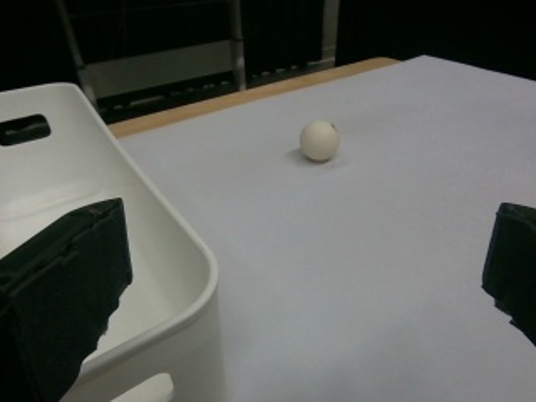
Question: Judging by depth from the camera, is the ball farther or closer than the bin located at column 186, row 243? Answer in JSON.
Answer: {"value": "farther"}

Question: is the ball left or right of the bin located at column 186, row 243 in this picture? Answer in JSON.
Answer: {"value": "right"}

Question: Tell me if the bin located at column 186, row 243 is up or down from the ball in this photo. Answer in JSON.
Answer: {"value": "down"}

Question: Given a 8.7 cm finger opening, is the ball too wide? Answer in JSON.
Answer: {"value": false}

